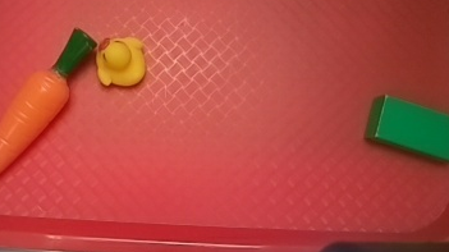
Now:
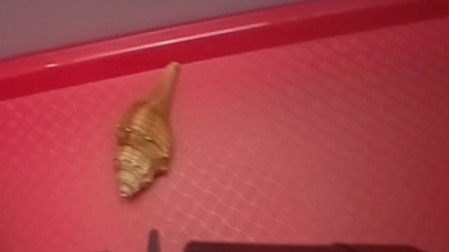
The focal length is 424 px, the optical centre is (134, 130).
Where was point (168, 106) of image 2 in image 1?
out of view
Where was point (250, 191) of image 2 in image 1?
out of view
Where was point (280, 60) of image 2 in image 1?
out of view
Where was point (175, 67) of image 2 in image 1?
out of view
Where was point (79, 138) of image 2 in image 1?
out of view
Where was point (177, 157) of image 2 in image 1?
out of view
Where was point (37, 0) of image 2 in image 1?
out of view
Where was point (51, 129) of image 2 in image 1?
out of view
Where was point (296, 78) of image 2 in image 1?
out of view
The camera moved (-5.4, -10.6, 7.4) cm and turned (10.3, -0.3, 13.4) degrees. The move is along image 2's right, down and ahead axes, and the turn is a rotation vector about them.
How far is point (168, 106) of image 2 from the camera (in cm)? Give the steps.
In image 1: out of view, so can't triangulate
Depth by eye: about 24.3 cm
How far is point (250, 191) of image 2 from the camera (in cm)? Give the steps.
In image 1: out of view, so can't triangulate
Depth by eye: about 23.6 cm
